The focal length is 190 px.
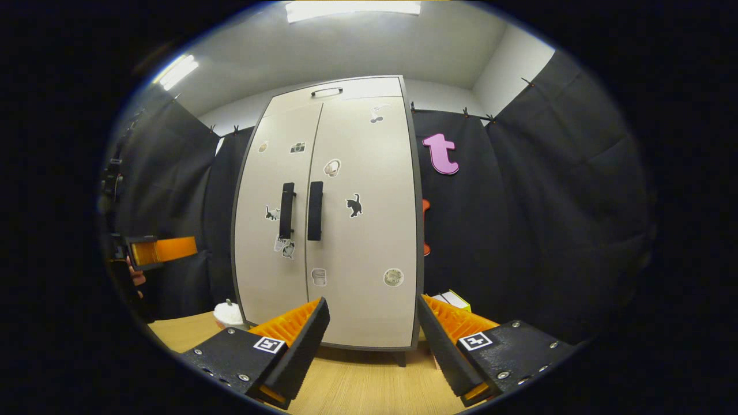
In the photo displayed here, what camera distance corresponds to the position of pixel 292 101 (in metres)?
0.500

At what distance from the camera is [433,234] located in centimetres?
79.0

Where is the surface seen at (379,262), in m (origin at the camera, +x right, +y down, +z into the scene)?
(0.020, 0.120, 0.371)

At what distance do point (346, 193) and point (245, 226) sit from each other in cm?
30.4

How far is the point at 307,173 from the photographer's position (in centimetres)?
42.1

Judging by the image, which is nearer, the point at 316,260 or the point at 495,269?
the point at 316,260

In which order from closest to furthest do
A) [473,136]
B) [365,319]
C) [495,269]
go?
[365,319], [495,269], [473,136]

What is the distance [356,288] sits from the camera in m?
0.365

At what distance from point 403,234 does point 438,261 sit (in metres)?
0.500

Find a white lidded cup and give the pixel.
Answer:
[229,314]

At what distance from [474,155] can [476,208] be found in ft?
1.068

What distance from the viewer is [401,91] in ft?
1.503

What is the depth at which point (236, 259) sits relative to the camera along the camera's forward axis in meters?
0.405

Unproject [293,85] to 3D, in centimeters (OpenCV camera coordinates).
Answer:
(-89.3, -167.6, 151.7)

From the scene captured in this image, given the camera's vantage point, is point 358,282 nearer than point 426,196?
Yes

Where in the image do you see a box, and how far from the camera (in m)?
(452, 300), 0.444 m

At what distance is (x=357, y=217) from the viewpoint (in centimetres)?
39.0

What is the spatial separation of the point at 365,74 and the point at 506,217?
6.630 feet

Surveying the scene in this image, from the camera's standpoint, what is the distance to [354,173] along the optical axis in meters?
0.409

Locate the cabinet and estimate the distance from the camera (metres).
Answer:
(341, 219), 0.393 metres
